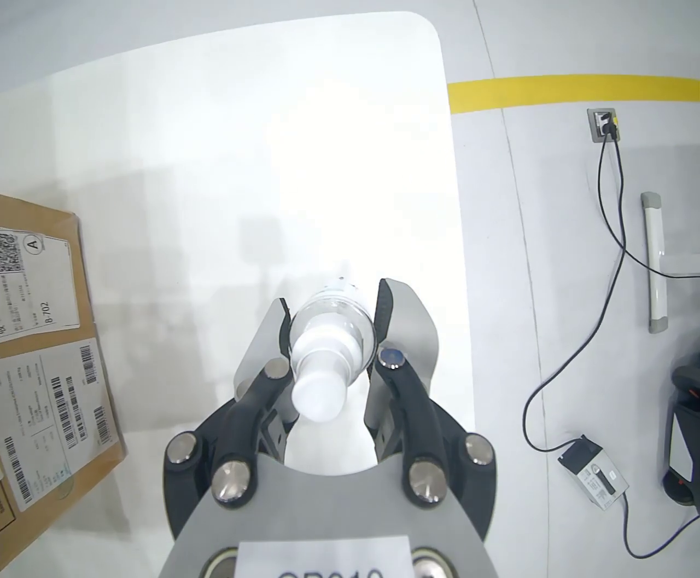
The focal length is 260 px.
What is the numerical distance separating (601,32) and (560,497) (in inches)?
67.87

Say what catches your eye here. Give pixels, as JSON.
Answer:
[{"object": "white cap", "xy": [328, 334]}, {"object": "bare tabletop", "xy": [274, 137]}]

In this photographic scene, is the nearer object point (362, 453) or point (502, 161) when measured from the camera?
point (362, 453)

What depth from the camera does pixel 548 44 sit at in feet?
2.749

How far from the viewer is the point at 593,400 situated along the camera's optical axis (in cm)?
87.7

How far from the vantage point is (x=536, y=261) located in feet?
2.800

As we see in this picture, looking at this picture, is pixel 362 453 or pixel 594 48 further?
pixel 594 48

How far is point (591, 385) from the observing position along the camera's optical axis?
0.874m

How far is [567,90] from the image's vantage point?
84.7 cm

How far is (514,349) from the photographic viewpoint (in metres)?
0.854

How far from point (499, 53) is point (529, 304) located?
0.865 m

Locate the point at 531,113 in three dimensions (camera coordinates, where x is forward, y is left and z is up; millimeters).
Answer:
(847, -635, 600)

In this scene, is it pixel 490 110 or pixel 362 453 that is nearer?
pixel 362 453

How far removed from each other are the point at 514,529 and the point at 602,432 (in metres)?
0.467

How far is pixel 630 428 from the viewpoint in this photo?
883 millimetres

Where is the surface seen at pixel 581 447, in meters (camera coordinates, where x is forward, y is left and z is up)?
(0.847, -0.799, -0.532)

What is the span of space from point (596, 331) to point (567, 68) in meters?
0.937

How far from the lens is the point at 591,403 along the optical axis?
2.875ft
